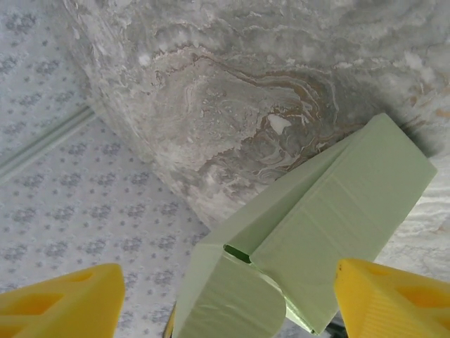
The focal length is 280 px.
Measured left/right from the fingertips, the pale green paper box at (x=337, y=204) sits 51 mm to the right.
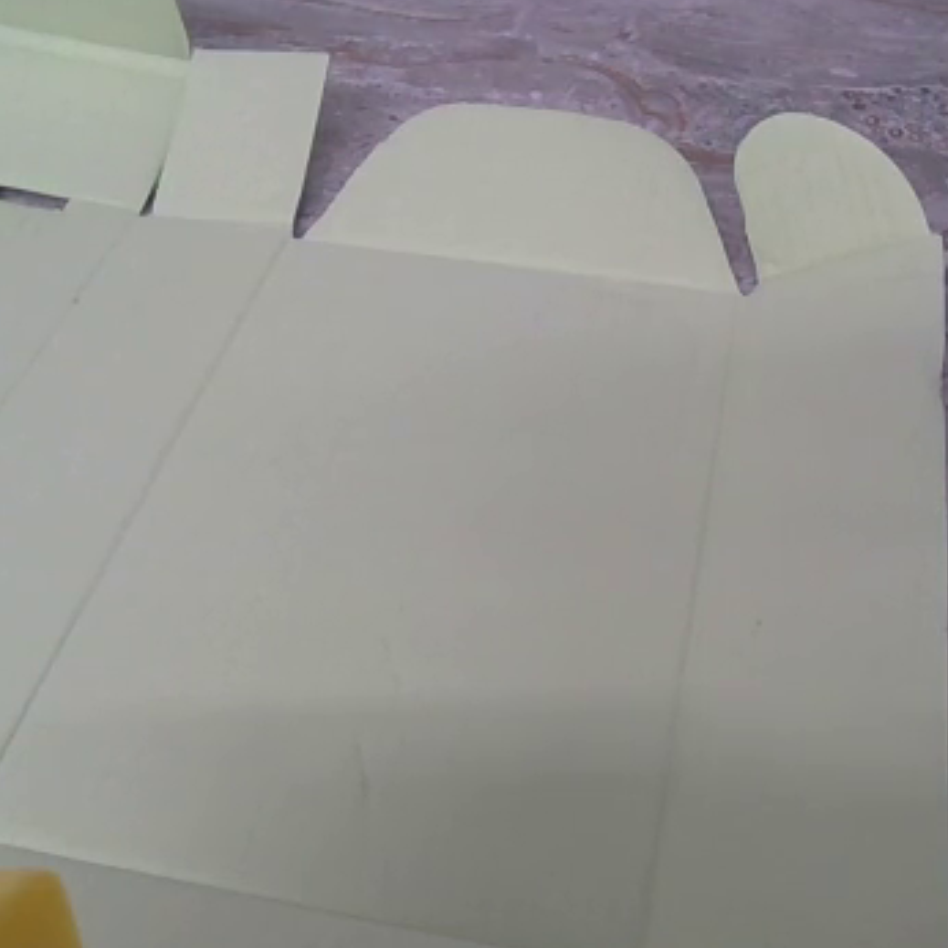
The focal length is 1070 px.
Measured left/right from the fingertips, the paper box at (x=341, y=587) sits 44 mm to the left.
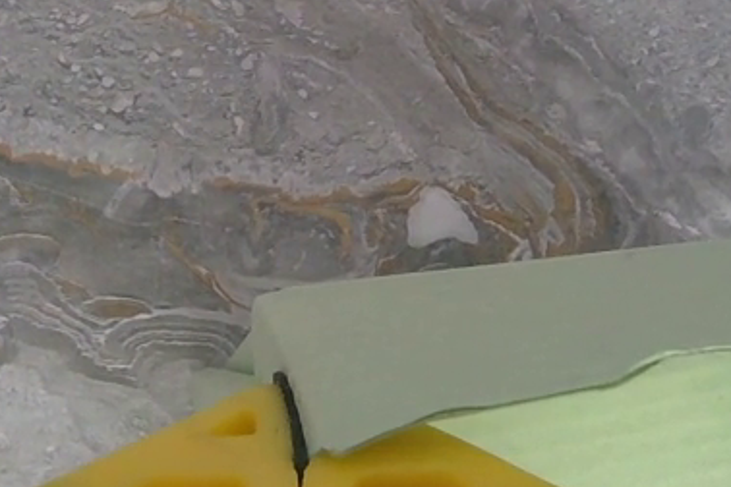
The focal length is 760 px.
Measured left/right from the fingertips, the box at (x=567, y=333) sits 33 mm to the right.
